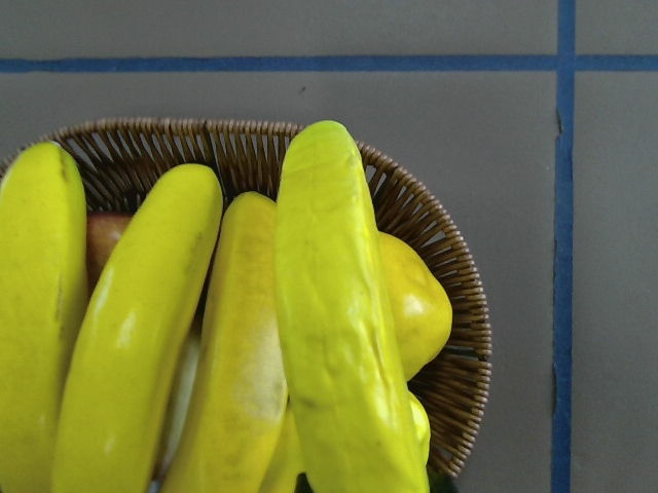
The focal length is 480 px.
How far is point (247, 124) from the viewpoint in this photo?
0.255m

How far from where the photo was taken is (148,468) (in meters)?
0.180

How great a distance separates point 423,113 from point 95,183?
0.204m

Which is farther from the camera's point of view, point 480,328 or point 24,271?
point 480,328

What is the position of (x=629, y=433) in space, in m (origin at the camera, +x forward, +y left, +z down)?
(0.261, -0.165, 0.105)

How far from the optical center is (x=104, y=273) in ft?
0.640

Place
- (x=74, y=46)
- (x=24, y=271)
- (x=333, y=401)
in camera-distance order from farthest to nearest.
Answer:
1. (x=74, y=46)
2. (x=24, y=271)
3. (x=333, y=401)

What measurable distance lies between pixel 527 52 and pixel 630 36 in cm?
6.0

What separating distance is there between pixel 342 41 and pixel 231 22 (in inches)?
2.96

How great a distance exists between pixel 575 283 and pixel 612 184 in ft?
0.204

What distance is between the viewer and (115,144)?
0.886 ft

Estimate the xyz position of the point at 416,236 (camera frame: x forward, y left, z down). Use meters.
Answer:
(0.254, -0.046, -0.004)

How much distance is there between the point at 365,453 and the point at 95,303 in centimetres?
12.8

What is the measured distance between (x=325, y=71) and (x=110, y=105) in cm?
14.5

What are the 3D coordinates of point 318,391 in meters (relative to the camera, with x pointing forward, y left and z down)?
(0.118, 0.003, 0.036)

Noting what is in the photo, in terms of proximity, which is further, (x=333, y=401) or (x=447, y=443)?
(x=447, y=443)

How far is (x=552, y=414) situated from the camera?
267mm

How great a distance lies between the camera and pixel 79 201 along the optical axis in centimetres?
22.7

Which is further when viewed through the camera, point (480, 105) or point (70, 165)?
point (480, 105)

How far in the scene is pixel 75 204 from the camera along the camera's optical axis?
0.223m

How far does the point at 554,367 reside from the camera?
0.882 feet

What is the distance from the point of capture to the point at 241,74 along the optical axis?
30.8 cm

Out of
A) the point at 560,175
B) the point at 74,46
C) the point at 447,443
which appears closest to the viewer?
the point at 447,443
